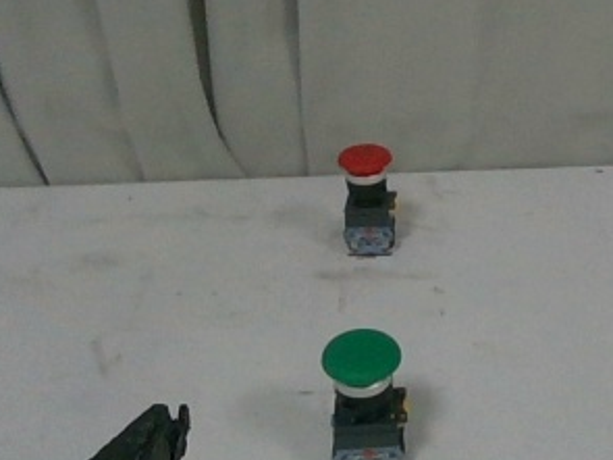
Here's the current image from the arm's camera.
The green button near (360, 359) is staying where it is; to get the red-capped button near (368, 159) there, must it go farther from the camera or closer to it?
closer
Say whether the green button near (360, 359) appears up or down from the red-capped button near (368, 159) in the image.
down
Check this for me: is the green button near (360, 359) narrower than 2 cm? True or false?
false
